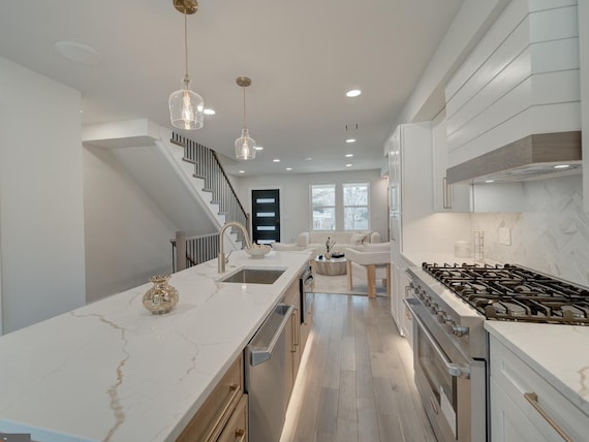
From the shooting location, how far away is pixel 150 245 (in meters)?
5.27

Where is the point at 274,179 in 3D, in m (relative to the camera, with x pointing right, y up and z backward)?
(-0.71, 1.43, -8.95)

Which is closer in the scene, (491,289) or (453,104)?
(491,289)

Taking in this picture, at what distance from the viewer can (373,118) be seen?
3564mm

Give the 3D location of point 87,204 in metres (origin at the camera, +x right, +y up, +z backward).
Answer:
(-3.18, 0.25, -3.92)

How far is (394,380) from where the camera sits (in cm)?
231

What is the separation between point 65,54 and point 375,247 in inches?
175

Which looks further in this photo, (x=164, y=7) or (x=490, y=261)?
(x=490, y=261)

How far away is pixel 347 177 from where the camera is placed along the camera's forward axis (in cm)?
852

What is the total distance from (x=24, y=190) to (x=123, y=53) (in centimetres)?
139

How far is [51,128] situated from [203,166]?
102 inches

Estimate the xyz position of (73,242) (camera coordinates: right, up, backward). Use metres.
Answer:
(-2.14, -0.20, -2.48)

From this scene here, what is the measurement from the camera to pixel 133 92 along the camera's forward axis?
2597 millimetres

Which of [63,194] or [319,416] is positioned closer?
[319,416]

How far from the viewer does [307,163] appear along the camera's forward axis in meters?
6.86

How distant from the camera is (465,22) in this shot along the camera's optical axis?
5.03 ft

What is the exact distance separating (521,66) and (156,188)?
5.22m

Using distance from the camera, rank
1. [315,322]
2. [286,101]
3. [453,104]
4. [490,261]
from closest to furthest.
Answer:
[453,104] < [490,261] < [286,101] < [315,322]

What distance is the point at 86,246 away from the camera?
3936 millimetres

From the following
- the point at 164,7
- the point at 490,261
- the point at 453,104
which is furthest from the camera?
the point at 490,261

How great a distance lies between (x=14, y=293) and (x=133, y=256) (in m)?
3.01

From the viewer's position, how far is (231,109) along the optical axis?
3.10 meters

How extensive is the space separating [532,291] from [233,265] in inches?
74.4
